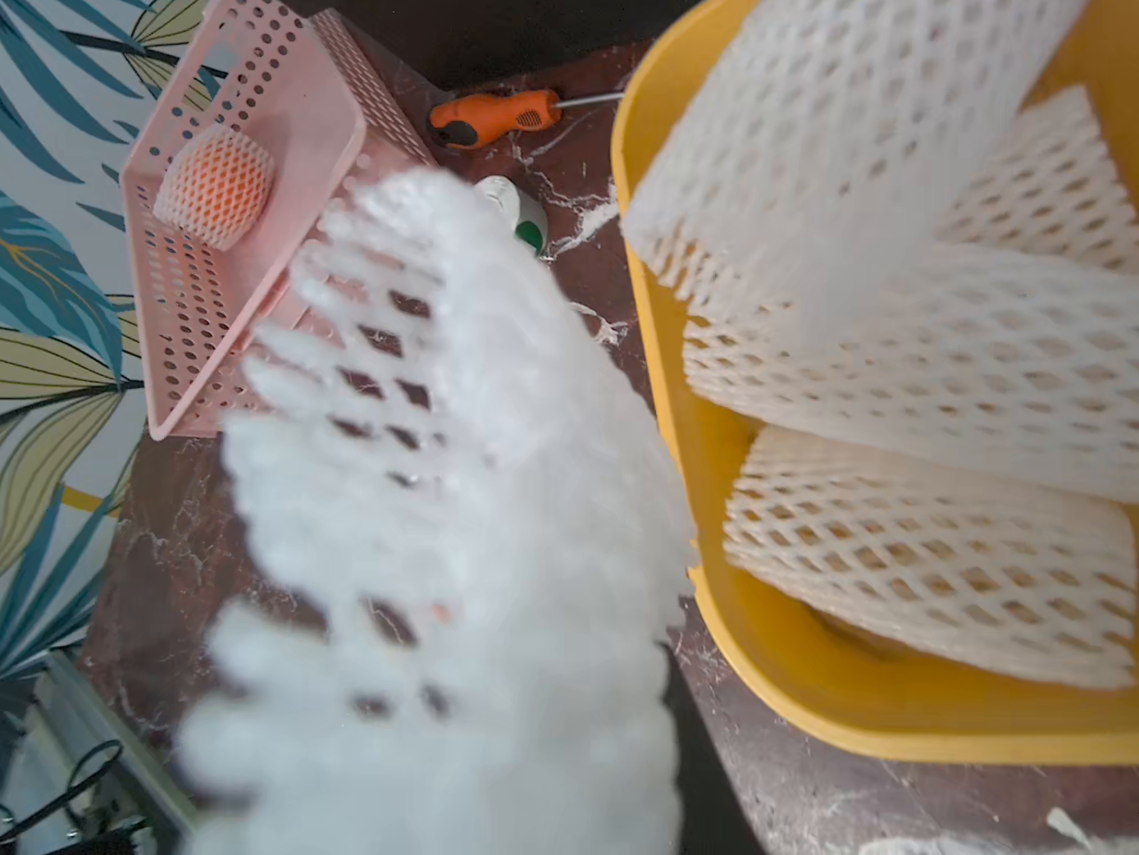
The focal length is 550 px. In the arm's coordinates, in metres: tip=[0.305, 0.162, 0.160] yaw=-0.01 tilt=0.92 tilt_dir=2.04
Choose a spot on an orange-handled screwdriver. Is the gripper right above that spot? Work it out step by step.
Orange-handled screwdriver: pixel (477, 118)
Spot straight below the gripper: (765, 618)
Gap right in the image: about -0.167 m
Gap up in the image: about 0.262 m
Image right, in the arm's axes = (cos(yaw), sin(yaw)) = (cos(-0.01), sin(-0.01)) = (1.000, -0.010)
Image up, in the arm's axes = (-sin(yaw), cos(yaw)) = (0.010, 1.000)
Move = gap right * image right + gap up * image up = -0.167 * (1.000, -0.010) + 0.262 * (0.010, 1.000) = (-0.164, 0.264) m
Target = tip + move = (0.305, 0.162) + (-0.164, 0.264) = (0.141, 0.426) m
Length of the move = sqrt((-0.164)^2 + 0.264^2) = 0.311 m
Lined up (within 0.02 m)? 0.311 >= 0.02, so no
